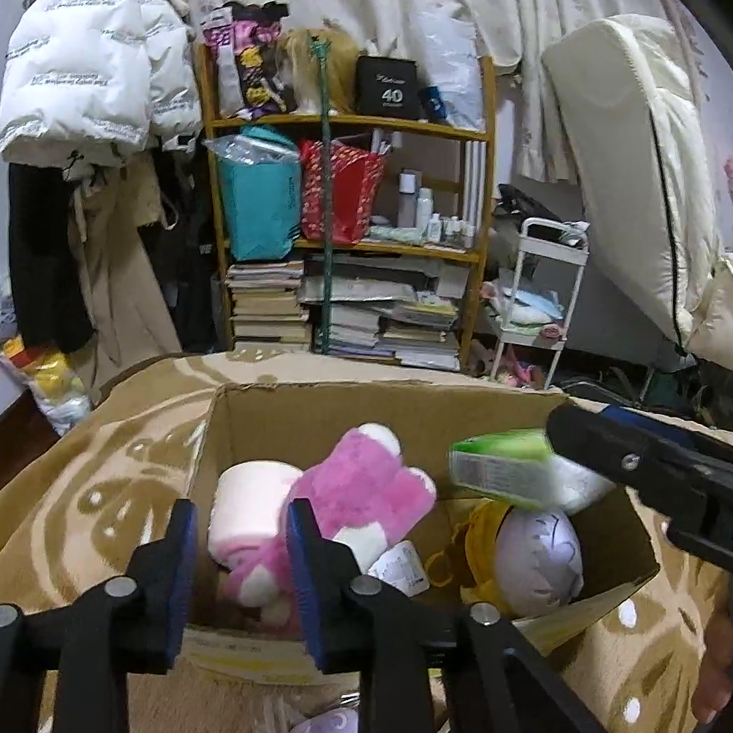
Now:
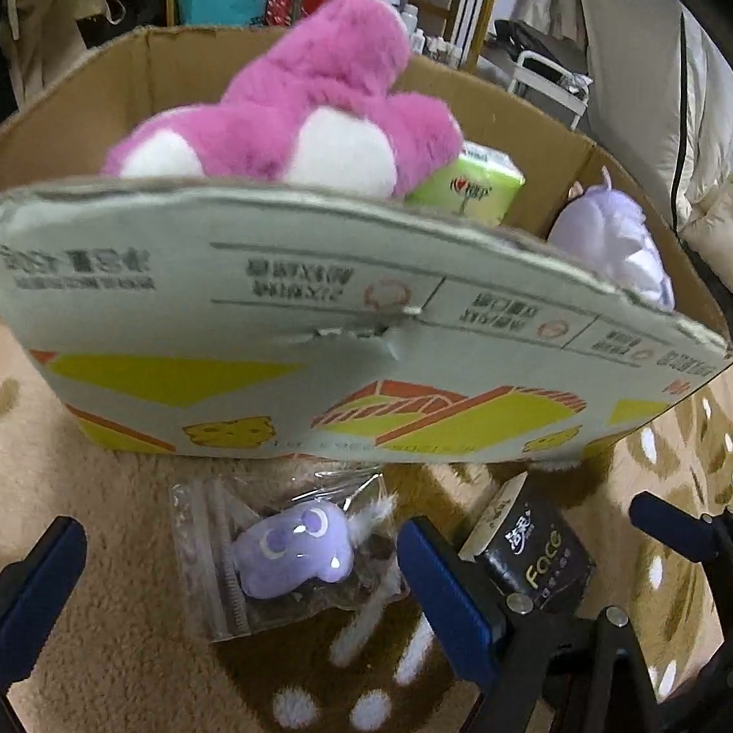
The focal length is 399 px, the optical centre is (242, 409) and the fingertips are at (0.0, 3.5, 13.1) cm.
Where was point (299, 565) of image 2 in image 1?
out of view
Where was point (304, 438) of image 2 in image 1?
[331, 679]
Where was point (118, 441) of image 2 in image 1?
[220, 678]
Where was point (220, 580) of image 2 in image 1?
out of view
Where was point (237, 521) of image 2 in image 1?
[291, 721]
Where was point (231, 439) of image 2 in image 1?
[290, 680]
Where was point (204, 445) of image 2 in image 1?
[273, 681]
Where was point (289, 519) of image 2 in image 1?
[323, 719]
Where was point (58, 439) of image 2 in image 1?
[174, 671]
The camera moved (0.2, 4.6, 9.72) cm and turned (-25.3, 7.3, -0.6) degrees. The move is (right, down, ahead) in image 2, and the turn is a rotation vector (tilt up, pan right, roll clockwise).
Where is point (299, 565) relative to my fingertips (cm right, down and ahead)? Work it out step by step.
Same point in image 1: out of view, so can't triangulate
Depth ≈ 12.1 cm
Right of the camera ≈ 1.9 cm
Down from the camera ≈ 5.1 cm
From the fingertips = (right, down, depth) − fingertips = (1.9, 5.1, 12.1) − (0.0, 3.5, 13.1) = (1.9, 1.6, -1.0) cm
If I closed now, would that point be between the fingertips? maybe
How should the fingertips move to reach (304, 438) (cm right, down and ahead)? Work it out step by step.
Same point in image 1: (331, 679)
Lens distortion: too large to triangulate
Depth ≈ 11.9 cm
Right of the camera = (x − centre x) × depth ÷ focal length = (304 − 242) × 11.9 ÷ 399 = 1.8 cm
Down from the camera = (y − centre y) × depth ÷ focal length = (438 − 409) × 11.9 ÷ 399 = 0.9 cm
From the fingertips = (right, down, depth) − fingertips = (1.8, 0.9, 11.9) − (0.0, 3.5, 13.1) = (1.8, -2.6, -1.2) cm
If I closed now, would that point be between the fingertips? no
